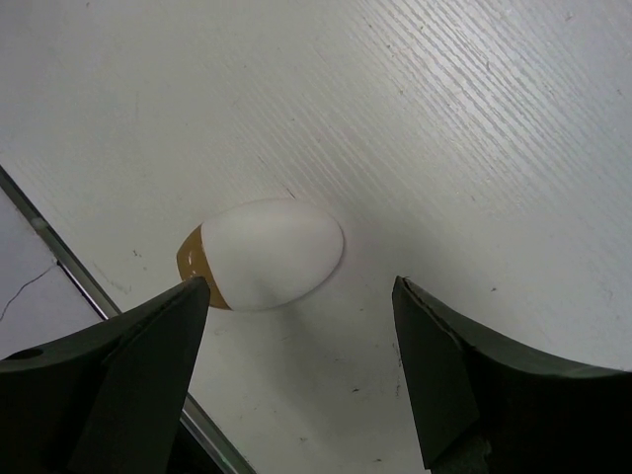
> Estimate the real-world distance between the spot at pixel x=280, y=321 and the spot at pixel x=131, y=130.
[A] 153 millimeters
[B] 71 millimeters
A
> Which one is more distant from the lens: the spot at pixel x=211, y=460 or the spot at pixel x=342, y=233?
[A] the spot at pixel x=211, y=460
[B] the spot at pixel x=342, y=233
A
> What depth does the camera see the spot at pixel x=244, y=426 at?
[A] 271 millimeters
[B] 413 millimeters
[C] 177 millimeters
A
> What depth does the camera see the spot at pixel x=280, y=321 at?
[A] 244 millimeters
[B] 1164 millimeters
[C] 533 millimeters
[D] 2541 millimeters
A
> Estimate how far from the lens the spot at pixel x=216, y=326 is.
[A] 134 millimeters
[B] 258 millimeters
B
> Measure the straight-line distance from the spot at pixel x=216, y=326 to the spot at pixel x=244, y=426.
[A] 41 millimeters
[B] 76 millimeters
B
